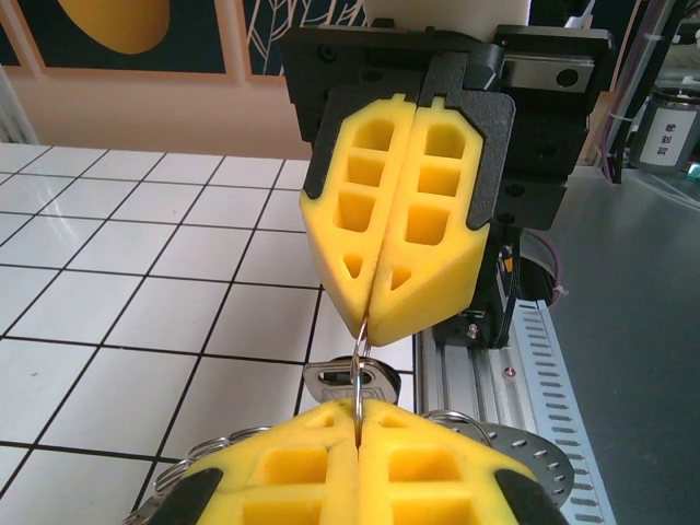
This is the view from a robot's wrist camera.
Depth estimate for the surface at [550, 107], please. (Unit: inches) approximately 5.5 in
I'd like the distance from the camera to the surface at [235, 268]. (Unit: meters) approximately 0.498 m
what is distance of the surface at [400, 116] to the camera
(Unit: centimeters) approximately 12.1 cm
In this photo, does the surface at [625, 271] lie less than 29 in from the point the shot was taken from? yes
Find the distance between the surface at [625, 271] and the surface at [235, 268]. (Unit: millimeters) approximately 453 mm
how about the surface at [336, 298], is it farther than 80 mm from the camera yes
